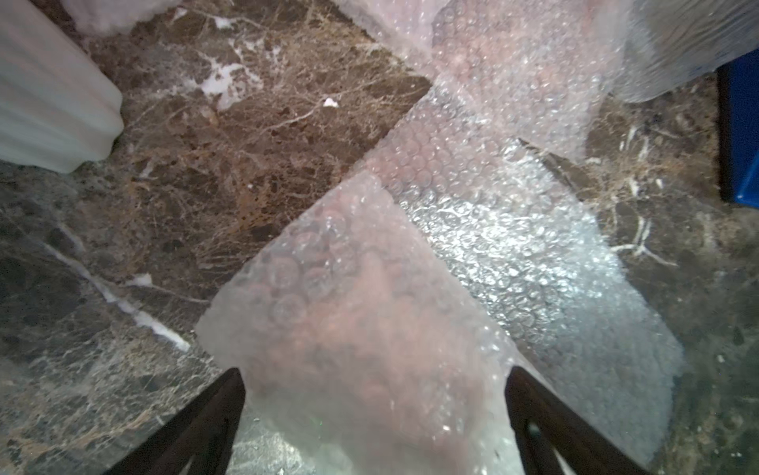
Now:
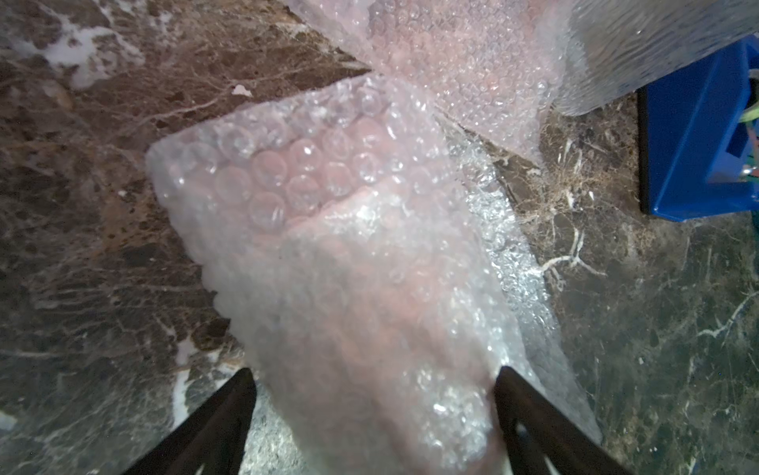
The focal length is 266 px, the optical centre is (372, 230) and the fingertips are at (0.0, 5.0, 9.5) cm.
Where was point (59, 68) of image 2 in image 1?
[210, 96]
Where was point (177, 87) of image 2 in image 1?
[285, 103]
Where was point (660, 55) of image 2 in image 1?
[737, 34]
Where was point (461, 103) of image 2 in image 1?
[508, 105]
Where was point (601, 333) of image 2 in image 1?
[670, 325]
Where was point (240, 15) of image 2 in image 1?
[328, 42]
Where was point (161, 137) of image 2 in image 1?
[274, 143]
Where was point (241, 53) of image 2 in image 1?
[329, 72]
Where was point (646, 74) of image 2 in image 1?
[722, 54]
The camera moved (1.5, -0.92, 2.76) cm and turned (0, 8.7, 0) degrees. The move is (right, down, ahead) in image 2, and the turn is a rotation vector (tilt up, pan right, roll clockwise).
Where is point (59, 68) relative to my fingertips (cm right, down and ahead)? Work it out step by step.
Same point in image 1: (210, 96)
Lens distortion: small
With the camera's turn undone = (210, 96) rotated by (0, -8.7, 0) degrees = (148, 81)
Parallax in x = 148 - 59 = 89 px
Pixels from centre = 148 - 372 = -224 px
Depth = (focal length × move right - pixels from centre × move ahead) / parallax = (266 × 1.5 - (-224) × 2.76) / 89 = (399 - (-618.24)) / 89 = 1017.24 / 89 = 11.4 cm
Right of the camera ≈ -13.5 cm
Down from the camera ≈ -6.5 cm
Offset = (right, down, depth) - fingertips = (-13.5, -6.5, 11.4) - (0.0, 5.0, 9.5) = (-13.5, -11.5, 1.9) cm
Between the fingers? no
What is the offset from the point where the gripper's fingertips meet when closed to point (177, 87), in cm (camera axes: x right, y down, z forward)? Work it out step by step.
Same point in image 1: (285, 103)
Lens distortion: small
With the camera's turn undone = (285, 103) rotated by (0, -8.7, 0) degrees = (238, 95)
Parallax in x = 238 - 177 = 61 px
Pixels from centre = 238 - 372 = -134 px
Depth = (focal length × move right - pixels from centre × move ahead) / parallax = (266 × 1.5 - (-134) × 2.76) / 61 = (399 - (-369.84)) / 61 = 768.84 / 61 = 12.6 cm
Right of the camera ≈ -9.3 cm
Down from the camera ≈ -6.4 cm
Offset = (right, down, depth) - fingertips = (-9.3, -6.4, 12.6) - (0.0, 5.0, 9.5) = (-9.3, -11.4, 3.1) cm
Between the fingers? no
